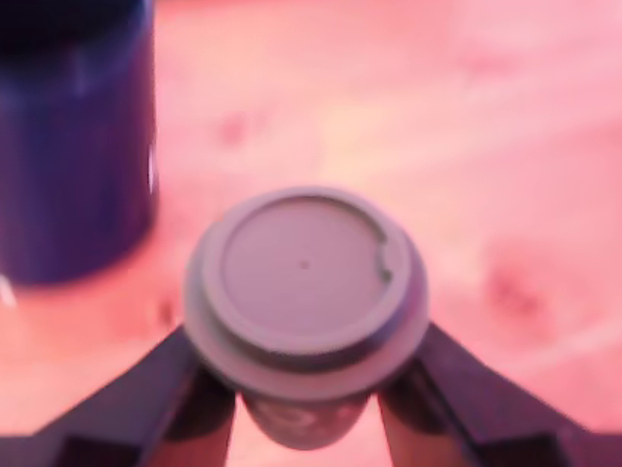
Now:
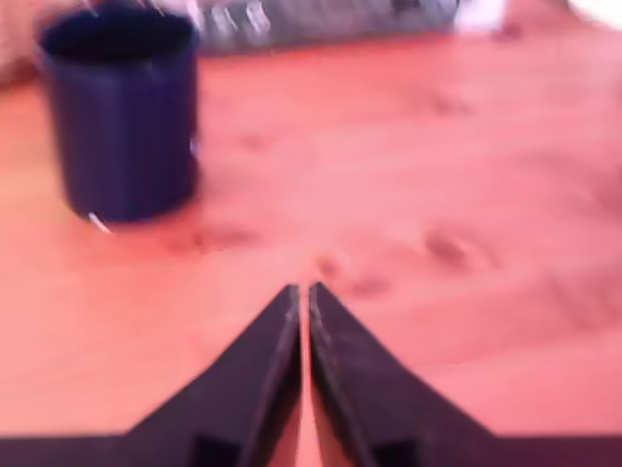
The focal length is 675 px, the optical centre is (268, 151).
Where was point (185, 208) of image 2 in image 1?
[141, 252]
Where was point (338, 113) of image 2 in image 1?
[340, 77]
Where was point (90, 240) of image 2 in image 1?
[0, 318]
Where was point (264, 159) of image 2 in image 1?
[247, 158]
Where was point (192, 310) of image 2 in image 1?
hidden
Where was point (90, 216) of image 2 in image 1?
out of view
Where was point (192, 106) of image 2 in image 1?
[148, 110]
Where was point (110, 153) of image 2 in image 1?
[18, 202]
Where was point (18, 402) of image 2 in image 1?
out of view
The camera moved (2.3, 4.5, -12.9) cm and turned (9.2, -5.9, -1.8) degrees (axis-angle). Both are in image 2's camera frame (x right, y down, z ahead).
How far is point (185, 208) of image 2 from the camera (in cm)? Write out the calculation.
Match in image 1: (141, 252)
Lens distortion: small
Corrected for the turn = (141, 252) rotated by (-9.2, 5.9, 1.8) degrees = (204, 361)
Shift in y = 361 - 208 = 153 px
Pixels from centre = 361 - 151 = 210 px
Depth = (focal length * move down - pixels from centre * move ahead) / shift = (675 * 4.5 - 210 * (-12.9)) / 153 = (3037.5 - (-2709)) / 153 = 5746.5 / 153 = 37.6 cm
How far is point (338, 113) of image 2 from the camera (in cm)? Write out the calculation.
Match in image 1: (340, 77)
Lens distortion: small
Corrected for the turn = (340, 77) rotated by (-9.2, 5.9, 1.8) degrees = (412, 189)
Shift in y = 189 - 113 = 76 px
Pixels from centre = 189 - 151 = 38 px
Depth = (focal length * move down - pixels from centre * move ahead) / shift = (675 * 4.5 - 38 * (-12.9)) / 76 = (3037.5 - (-490.2)) / 76 = 3527.7 / 76 = 46.4 cm
